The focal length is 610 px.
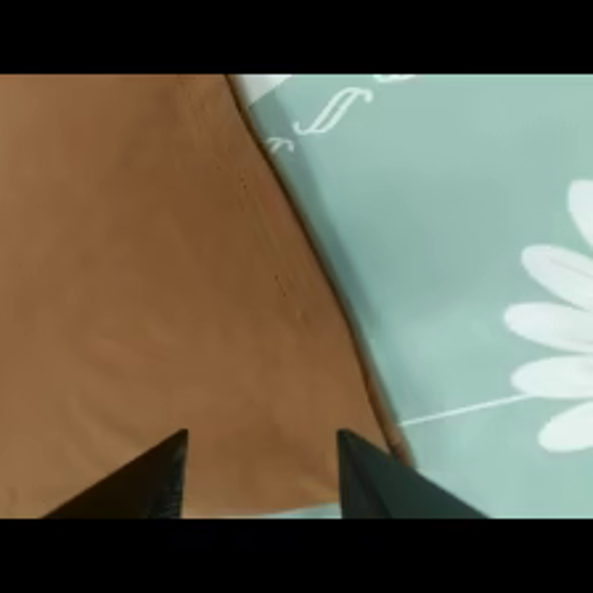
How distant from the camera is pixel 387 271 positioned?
0.23 meters

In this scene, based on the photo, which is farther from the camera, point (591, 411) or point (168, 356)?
point (168, 356)

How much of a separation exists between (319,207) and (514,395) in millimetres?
100

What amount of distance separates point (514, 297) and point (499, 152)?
0.05m

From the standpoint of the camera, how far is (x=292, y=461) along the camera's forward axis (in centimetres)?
27.4

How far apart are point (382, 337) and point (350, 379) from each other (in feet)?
0.07

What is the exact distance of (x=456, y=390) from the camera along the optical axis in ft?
0.74

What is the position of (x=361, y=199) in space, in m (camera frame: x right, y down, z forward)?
(0.039, -0.048, 0.226)

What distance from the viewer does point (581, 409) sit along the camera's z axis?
0.20m

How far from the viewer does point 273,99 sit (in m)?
0.23

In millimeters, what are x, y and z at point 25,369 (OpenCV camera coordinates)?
(-132, 23, 344)

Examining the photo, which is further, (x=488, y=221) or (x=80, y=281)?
(x=80, y=281)

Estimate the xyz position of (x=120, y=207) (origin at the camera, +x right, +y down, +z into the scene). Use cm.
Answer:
(-6.5, -5.8, 28.6)

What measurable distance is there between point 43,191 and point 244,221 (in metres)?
0.12

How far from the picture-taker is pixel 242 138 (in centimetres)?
24.3

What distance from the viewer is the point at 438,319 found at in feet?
0.73

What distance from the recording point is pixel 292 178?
0.786ft

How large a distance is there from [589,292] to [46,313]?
0.843 ft

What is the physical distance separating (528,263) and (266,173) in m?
0.10

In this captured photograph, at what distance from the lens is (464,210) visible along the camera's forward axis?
8.12 inches
